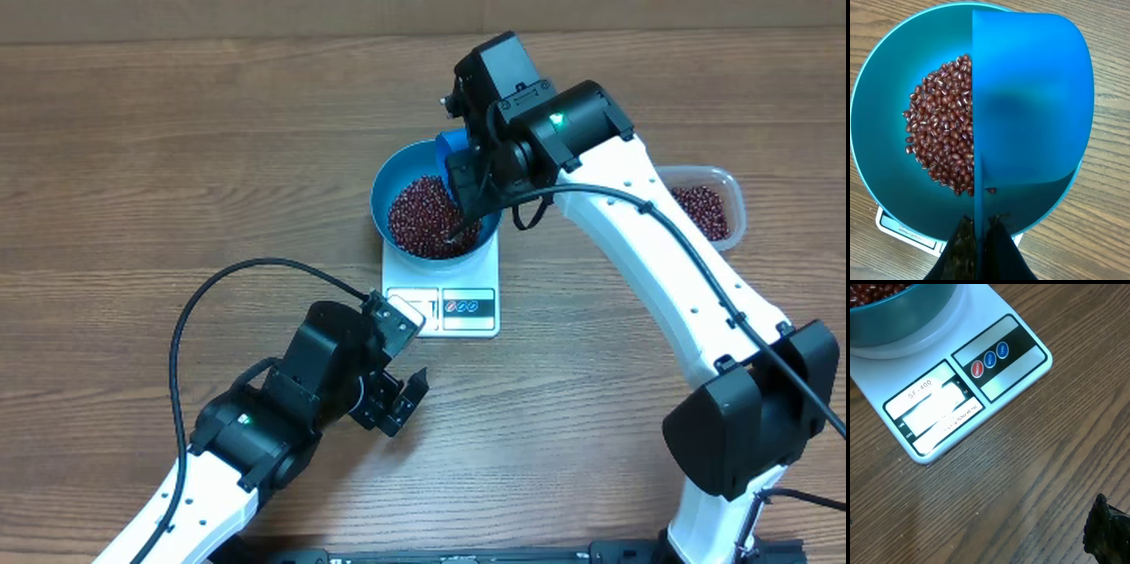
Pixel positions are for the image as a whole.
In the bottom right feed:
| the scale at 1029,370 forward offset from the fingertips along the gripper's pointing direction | 0.148 m |
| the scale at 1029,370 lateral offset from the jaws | 0.051 m to the right |
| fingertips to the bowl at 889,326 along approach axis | 0.110 m |
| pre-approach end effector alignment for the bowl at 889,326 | 0.055 m to the left; 0.057 m up |
